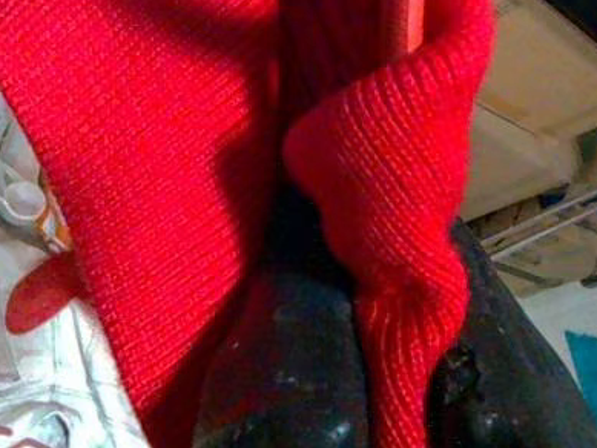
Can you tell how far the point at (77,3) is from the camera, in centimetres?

Depth: 7.6 cm.

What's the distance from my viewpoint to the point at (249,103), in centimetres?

The depth is 8.1 cm.

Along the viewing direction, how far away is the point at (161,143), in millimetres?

Around 78 mm.

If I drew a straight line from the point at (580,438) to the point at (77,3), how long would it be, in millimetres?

Best guess: 74 mm.

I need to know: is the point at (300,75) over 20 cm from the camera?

no

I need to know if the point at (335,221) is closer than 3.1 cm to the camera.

no

